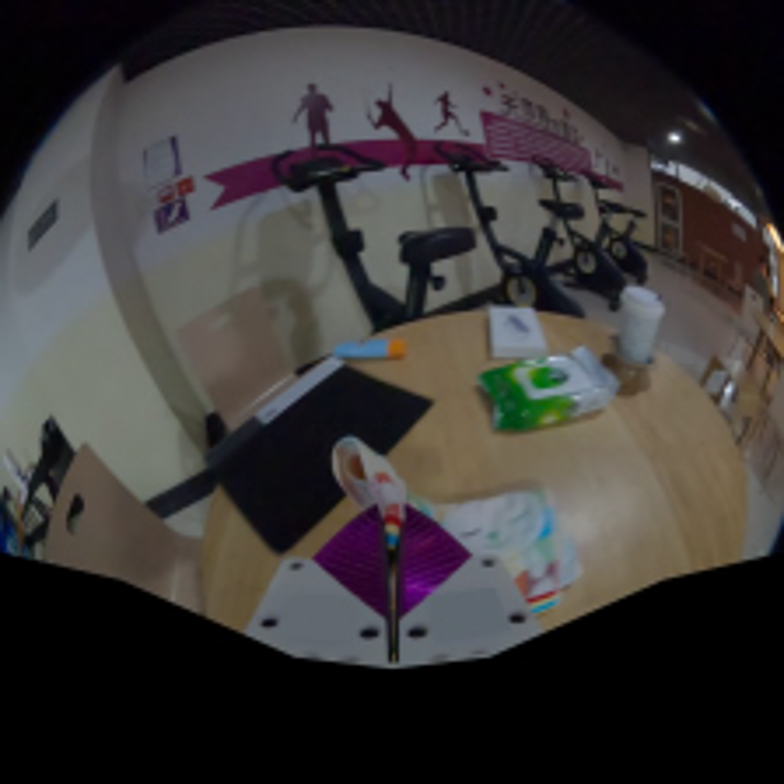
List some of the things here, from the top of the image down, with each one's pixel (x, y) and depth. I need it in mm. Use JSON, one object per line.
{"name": "black exercise bike", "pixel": [323, 173], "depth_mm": 1104}
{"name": "black exercise bike", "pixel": [621, 250], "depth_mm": 2973}
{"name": "black exercise bike", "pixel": [589, 267], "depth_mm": 2463}
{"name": "black exercise bike", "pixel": [526, 281], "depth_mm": 1846}
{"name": "white cup", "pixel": [642, 309], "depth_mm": 363}
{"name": "beige chair", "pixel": [236, 351], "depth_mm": 1110}
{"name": "green wet wipes pack", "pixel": [551, 390], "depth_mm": 400}
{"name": "black mat", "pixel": [278, 474], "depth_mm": 397}
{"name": "colorful plastic package", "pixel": [523, 530], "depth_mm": 271}

